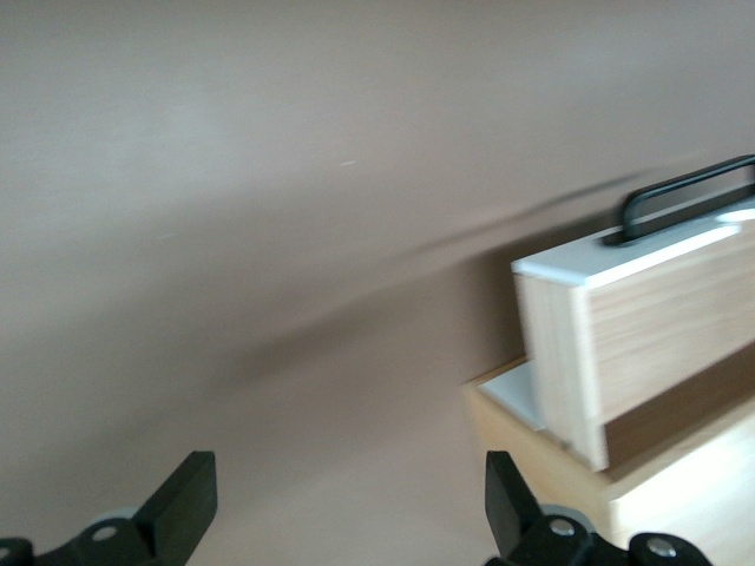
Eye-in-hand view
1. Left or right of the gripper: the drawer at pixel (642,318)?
right
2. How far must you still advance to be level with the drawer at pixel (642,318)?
27.6 centimeters
